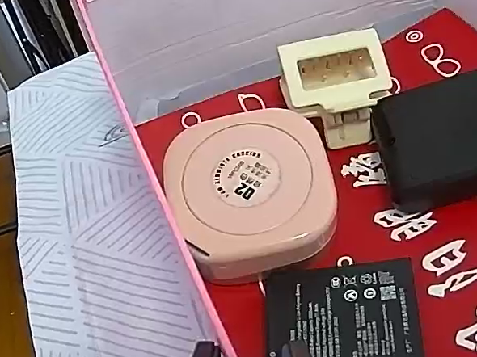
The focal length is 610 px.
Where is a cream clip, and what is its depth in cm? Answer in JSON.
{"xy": [337, 78], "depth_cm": 29.4}
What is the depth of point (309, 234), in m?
0.243
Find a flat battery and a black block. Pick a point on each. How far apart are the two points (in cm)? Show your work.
Flat battery: pixel (343, 321), depth ≈ 23.6 cm
Black block: pixel (474, 139), depth ≈ 25.6 cm
Gap across the image ≈ 9.9 cm
Depth gap = 25.6 − 23.6 = 2.0 cm
Total distance = √(gap across the image² + depth gap²) = √(9.9² + 2.0²) = 10.1 cm
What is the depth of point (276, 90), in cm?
31.5
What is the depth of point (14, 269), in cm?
110.0
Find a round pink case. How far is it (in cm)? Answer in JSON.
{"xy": [250, 199], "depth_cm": 25.3}
